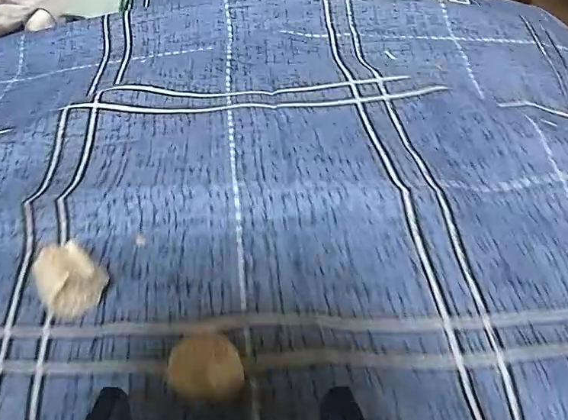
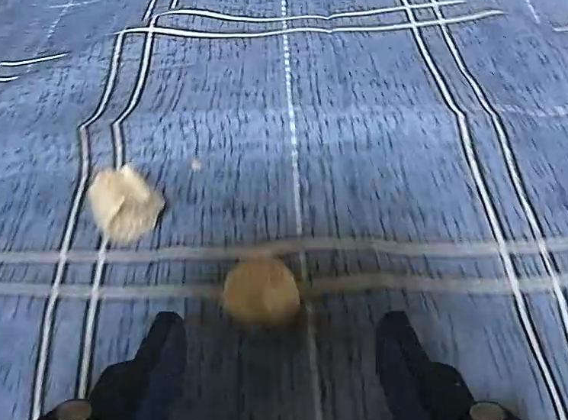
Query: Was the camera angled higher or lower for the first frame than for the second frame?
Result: higher
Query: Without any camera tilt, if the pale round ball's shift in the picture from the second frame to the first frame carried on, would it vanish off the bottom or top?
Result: bottom
